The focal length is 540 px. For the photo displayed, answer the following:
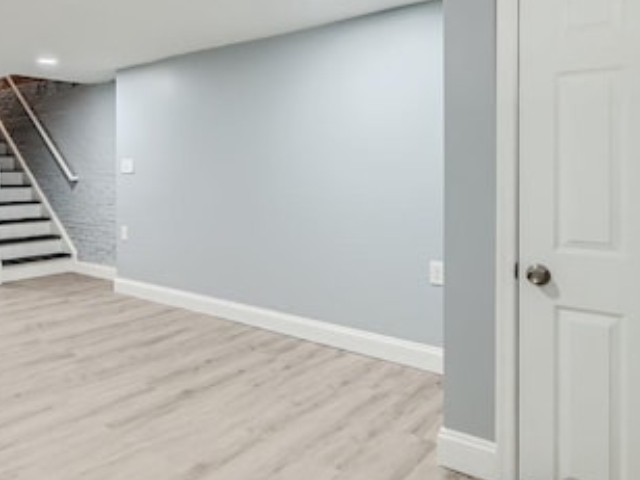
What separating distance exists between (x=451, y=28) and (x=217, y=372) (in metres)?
2.34

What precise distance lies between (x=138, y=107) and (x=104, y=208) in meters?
1.48

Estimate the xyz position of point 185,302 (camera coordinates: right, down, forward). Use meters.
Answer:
(-1.23, 0.54, 4.82)

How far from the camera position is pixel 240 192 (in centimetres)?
439

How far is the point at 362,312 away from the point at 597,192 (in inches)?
78.1

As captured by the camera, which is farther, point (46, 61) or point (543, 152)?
point (46, 61)

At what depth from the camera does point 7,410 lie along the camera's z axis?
2680mm

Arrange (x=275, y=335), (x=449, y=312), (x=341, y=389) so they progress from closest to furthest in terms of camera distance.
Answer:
(x=449, y=312), (x=341, y=389), (x=275, y=335)

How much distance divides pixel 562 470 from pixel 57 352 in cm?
292

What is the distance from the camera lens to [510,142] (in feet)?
7.44

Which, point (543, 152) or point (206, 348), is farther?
point (206, 348)

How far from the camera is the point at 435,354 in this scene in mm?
3645

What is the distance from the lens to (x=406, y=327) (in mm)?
3738

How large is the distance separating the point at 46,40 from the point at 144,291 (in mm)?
2474

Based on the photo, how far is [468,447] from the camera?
8.25ft

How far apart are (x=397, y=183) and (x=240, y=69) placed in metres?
1.64

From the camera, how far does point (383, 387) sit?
3.37 m

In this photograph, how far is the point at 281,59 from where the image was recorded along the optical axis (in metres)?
4.03

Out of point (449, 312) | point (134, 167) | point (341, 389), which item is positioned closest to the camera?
point (449, 312)

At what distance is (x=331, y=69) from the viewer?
3813 millimetres

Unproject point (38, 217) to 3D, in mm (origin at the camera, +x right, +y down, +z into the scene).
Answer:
(-3573, -275, 6355)

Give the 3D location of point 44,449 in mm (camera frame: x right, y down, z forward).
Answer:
(-1234, 924, 2367)

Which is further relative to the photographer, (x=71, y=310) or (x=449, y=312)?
(x=71, y=310)
